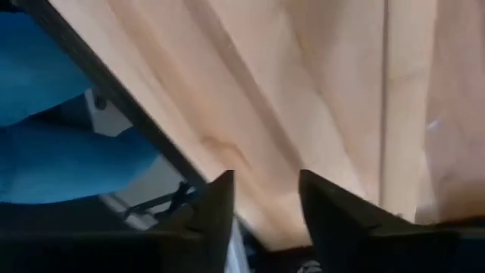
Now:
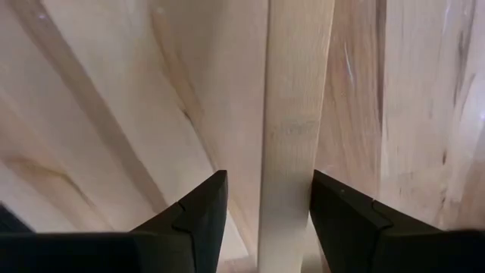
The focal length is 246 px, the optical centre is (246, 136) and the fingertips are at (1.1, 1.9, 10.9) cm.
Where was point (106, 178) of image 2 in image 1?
[261, 146]
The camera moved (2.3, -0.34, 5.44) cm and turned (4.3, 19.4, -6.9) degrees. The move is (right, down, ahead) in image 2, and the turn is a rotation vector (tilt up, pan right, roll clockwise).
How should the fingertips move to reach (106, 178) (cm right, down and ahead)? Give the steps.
Match in image 1: (261, 146)
Lens distortion: small
Without the rotation = (261, 146) rotated by (-4.3, -19.4, 6.9) degrees = (173, 162)
Parallax in x = 173 - 106 = 67 px
Pixels from centre = 173 - 246 = -73 px
Depth = (focal length * move right - pixels from centre * move ahead) / parallax = (246 * 2.3 - (-73) * 5.44) / 67 = (565.8 - (-397.12)) / 67 = 962.92 / 67 = 14.4 cm
Right of the camera = (x - centre x) * depth / focal length = (106 - 246) * 14.4 / 246 = -8.2 cm
Down from the camera = (y - centre y) * depth / focal length = (178 - 136) * 14.4 / 246 = 2.5 cm
Offset = (right, down, depth) - fingertips = (-8.2, 2.5, 14.4) - (1.1, 1.9, 10.9) = (-9.3, 0.6, 3.5) cm
Would the fingertips close on that exact spot? no
